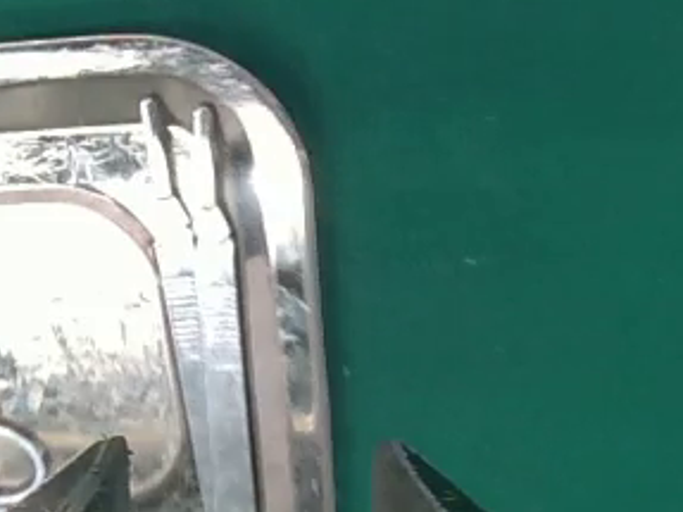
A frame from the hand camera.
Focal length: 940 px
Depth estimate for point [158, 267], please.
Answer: About 8.7 in.
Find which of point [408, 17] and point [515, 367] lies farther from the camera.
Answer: That would be point [515, 367].
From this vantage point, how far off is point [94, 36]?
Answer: 7.9 in.
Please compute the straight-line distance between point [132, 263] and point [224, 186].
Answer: Estimated: 1.2 in.
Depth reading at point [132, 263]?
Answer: Point [132, 263] sits about 8.7 in away.
